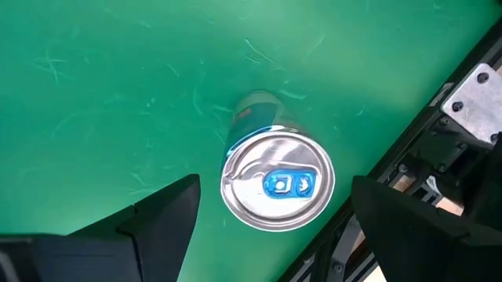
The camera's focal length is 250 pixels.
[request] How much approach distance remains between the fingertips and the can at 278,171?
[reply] 24 mm
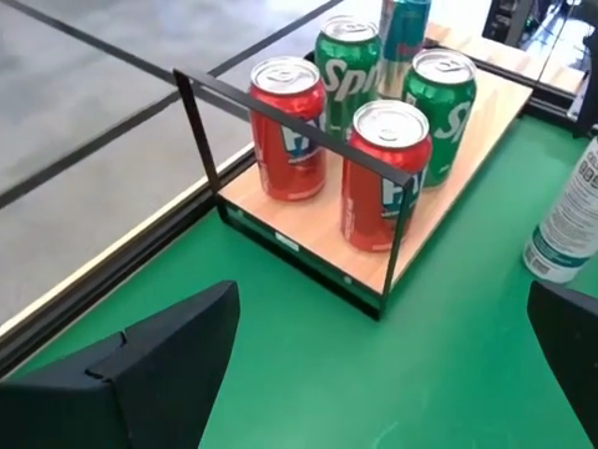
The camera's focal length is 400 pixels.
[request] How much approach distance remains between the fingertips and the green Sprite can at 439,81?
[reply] 264 mm
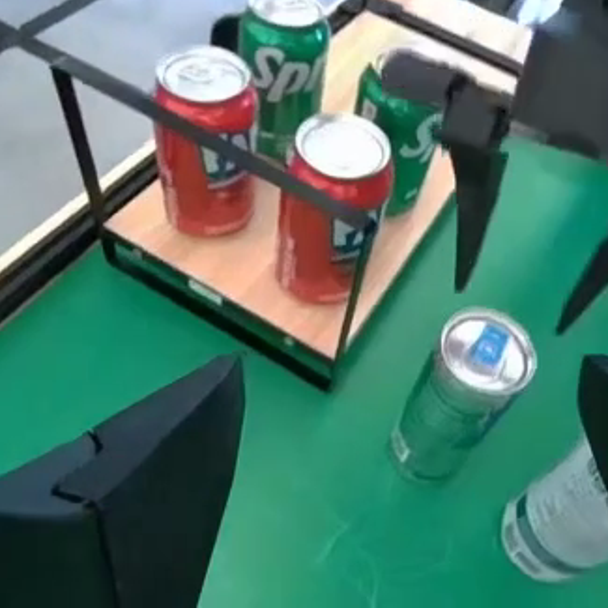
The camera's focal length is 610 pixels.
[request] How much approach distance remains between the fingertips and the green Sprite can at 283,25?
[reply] 355 mm
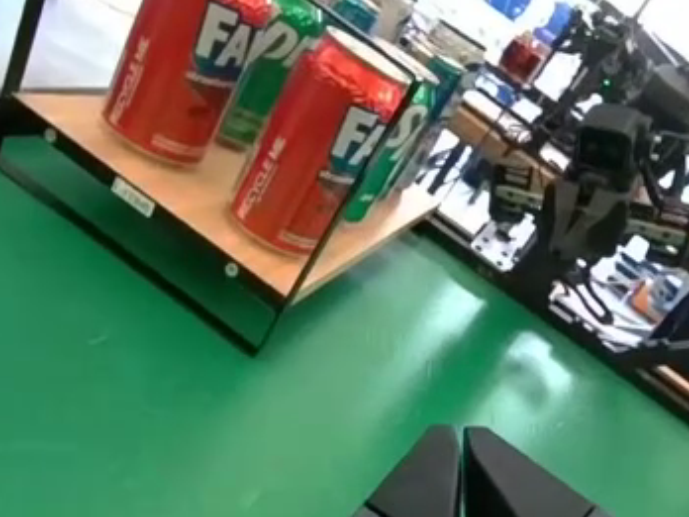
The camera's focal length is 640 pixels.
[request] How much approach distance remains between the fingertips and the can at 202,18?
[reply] 303 mm
